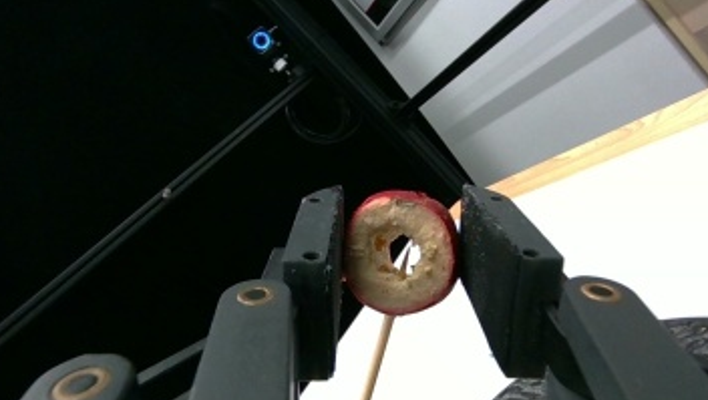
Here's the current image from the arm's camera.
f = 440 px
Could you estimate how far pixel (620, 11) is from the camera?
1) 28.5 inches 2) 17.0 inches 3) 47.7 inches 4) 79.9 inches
3
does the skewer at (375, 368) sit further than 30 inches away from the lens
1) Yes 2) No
2
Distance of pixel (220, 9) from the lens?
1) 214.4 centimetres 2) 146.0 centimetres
2
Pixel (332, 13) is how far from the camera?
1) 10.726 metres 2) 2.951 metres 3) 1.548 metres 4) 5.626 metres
3
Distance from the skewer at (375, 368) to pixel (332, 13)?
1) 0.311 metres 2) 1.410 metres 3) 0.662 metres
2
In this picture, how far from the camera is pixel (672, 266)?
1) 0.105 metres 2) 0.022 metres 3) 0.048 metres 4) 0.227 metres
4
